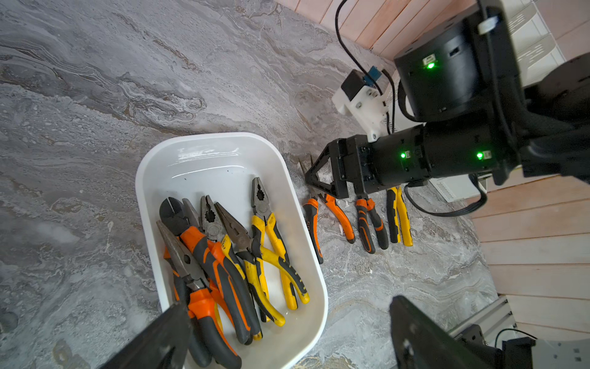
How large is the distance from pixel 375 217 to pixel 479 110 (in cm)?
25.7

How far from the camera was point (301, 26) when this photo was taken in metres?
0.486

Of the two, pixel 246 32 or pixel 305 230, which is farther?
pixel 246 32

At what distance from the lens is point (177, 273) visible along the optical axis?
19.5 cm

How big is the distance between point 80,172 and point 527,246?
94.4 centimetres

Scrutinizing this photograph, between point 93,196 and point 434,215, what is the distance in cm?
64.9

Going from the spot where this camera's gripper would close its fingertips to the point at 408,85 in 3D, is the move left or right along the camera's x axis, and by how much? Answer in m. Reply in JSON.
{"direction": "right", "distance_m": 0.098}

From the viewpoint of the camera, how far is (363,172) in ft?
0.772

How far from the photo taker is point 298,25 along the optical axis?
48.0 centimetres

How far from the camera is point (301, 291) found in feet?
0.793

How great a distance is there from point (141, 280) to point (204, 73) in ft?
0.922

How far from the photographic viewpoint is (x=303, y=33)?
0.480m

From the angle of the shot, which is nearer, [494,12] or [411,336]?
[411,336]

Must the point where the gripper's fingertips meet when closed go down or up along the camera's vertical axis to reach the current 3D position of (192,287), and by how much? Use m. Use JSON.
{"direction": "down", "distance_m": 0.039}

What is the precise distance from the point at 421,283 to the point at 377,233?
0.151m

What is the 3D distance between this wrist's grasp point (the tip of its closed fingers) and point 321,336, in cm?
25.3

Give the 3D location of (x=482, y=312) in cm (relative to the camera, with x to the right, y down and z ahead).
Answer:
(47.3, 28.4, 50.6)

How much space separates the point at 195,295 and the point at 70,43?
1.042 ft

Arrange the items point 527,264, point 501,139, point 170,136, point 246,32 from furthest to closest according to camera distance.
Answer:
1. point 527,264
2. point 246,32
3. point 170,136
4. point 501,139

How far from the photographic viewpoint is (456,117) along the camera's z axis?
179mm

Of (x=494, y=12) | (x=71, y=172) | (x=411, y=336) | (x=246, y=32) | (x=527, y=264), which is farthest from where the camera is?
(x=527, y=264)

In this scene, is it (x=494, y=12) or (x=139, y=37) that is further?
(x=139, y=37)

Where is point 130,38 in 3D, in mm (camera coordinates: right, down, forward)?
(-220, -194, 286)

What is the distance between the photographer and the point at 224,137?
24.0 centimetres

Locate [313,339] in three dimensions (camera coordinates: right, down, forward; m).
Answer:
(0.026, 0.152, 0.222)

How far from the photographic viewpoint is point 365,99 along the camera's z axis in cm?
24.8

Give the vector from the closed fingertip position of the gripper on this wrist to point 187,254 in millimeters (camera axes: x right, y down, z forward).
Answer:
(-101, 10, 109)
